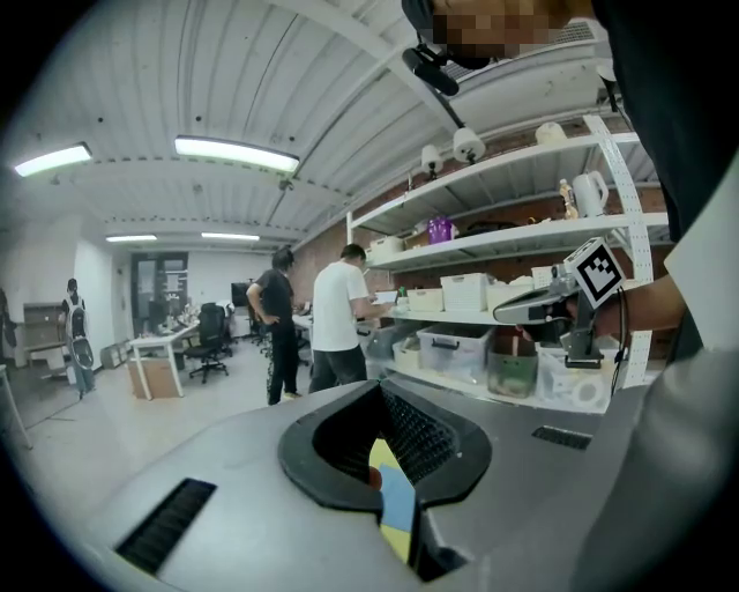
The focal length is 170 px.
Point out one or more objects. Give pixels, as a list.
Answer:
- notebook (396, 507)

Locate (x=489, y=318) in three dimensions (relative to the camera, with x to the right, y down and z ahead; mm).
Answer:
(607, 126, 832)

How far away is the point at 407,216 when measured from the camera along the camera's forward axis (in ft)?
5.080

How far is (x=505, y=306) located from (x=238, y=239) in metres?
5.555

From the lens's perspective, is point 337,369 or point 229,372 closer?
point 337,369

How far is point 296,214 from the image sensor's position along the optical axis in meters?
3.401

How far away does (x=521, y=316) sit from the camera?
0.209 meters

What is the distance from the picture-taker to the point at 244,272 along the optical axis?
4518 mm

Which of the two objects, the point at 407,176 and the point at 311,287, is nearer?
the point at 407,176

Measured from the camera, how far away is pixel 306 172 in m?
2.127

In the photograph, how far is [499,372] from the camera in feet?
2.475

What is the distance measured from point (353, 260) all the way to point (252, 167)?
6.976 feet

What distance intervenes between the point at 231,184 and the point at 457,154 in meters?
3.022

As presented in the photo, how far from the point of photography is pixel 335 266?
1206 millimetres

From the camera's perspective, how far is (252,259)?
4697 millimetres

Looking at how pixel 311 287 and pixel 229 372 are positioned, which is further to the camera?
pixel 311 287

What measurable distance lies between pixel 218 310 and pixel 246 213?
2025 mm

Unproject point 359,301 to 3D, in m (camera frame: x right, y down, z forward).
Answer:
(-0.101, 0.041, 1.140)
